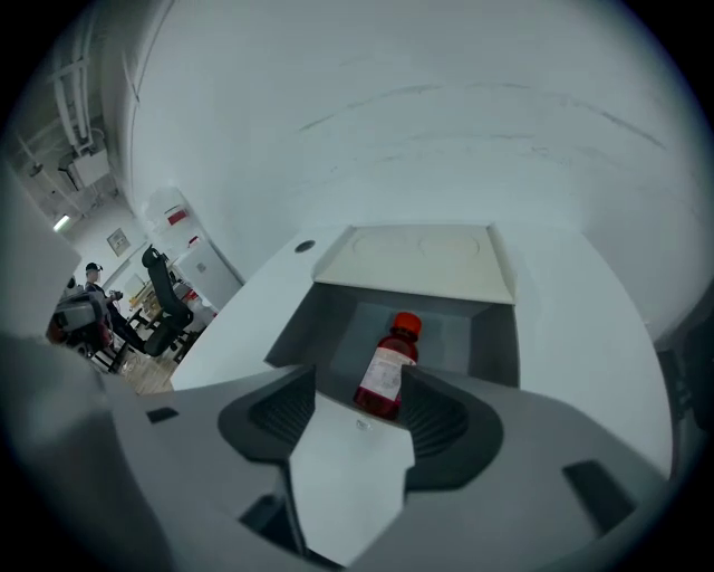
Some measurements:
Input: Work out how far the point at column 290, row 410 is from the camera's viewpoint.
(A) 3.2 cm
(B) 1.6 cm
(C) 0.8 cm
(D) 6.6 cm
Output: (D) 6.6 cm
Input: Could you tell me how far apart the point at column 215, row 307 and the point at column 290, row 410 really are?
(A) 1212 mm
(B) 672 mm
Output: (A) 1212 mm
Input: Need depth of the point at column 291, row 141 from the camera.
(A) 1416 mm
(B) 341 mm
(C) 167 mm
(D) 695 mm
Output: (B) 341 mm
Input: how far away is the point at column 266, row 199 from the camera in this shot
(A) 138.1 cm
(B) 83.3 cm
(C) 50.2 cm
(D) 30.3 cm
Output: (C) 50.2 cm
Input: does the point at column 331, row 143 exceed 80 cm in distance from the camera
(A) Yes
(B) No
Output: (B) No
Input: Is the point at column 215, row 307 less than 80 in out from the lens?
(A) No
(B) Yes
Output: (B) Yes
